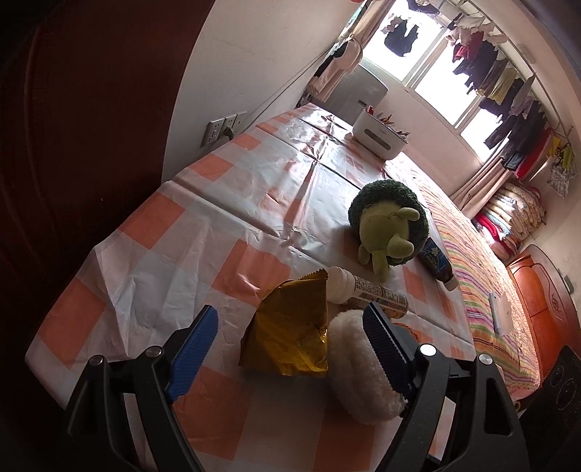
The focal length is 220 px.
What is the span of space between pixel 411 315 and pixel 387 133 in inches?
25.82

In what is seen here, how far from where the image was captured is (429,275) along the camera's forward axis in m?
0.349

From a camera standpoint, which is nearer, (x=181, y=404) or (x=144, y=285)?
(x=181, y=404)

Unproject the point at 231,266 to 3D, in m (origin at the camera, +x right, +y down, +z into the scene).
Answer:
(-0.047, 0.016, 0.174)

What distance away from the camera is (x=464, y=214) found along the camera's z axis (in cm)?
218.5

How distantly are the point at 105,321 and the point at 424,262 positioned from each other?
44.1 cm

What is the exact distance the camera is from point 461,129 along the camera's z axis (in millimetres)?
1840

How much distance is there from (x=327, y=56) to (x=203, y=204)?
1.643 m

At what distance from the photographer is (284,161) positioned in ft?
1.107

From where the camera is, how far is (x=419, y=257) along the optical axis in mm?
359

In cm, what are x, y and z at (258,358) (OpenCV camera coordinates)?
(-1.9, 6.5, 11.7)

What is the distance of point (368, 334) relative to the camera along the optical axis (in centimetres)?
10.5

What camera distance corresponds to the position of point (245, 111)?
0.713 metres

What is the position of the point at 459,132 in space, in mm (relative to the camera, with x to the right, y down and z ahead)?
(2073, -1403, 1871)

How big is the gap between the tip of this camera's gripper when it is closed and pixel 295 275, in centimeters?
7.2

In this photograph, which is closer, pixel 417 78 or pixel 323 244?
pixel 323 244

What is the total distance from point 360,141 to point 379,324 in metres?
0.767

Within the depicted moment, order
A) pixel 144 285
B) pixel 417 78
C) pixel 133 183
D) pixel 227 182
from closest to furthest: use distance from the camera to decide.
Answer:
pixel 144 285 → pixel 133 183 → pixel 227 182 → pixel 417 78

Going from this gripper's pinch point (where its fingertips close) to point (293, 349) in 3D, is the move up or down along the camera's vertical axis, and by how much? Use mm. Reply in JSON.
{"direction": "down", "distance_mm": 28}

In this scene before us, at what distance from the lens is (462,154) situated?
2013 millimetres

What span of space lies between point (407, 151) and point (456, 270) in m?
2.351

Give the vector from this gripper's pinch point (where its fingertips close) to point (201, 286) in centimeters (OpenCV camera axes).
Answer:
(-6.4, -0.6, 2.1)

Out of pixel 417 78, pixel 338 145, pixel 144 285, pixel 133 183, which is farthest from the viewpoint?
pixel 417 78

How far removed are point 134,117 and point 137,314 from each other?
138 millimetres

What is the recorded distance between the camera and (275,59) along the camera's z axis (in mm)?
596

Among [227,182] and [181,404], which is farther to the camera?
[227,182]

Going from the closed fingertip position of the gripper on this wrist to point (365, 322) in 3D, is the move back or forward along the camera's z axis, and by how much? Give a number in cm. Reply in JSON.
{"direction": "back", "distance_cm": 2.1}
